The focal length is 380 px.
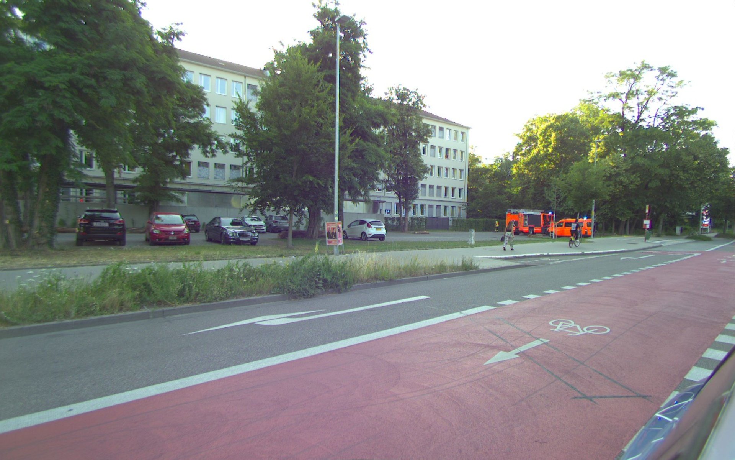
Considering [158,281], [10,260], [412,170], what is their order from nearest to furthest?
1. [158,281]
2. [10,260]
3. [412,170]

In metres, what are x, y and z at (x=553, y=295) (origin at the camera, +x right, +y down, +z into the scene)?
(4.09, 1.45, 8.15)

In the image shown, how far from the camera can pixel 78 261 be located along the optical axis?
391 inches

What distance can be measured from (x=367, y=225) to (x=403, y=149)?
1902 centimetres

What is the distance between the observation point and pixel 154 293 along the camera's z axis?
22.1 ft

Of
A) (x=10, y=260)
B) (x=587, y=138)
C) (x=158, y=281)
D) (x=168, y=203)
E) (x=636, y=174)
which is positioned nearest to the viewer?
(x=158, y=281)

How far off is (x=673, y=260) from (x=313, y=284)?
16.8m

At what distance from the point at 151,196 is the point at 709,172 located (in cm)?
5809

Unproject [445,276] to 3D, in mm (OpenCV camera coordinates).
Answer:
(2417, 1438, 11093)

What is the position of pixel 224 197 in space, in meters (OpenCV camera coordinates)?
(-13.09, -2.56, 35.91)

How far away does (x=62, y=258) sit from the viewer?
35.5ft

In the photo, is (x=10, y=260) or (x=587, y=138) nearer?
(x=10, y=260)

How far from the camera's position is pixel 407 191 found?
4344 centimetres

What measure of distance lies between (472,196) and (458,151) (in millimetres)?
13260

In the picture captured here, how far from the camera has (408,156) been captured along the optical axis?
41.2 m

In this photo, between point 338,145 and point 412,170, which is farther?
point 412,170

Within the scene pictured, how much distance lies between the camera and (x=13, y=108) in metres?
10.4

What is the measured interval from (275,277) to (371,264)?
2.73 meters

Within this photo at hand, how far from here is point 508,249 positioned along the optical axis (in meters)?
19.8

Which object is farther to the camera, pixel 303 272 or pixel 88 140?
pixel 88 140

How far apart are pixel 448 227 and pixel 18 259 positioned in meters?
48.1

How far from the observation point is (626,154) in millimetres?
44832

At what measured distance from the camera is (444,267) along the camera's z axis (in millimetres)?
11577
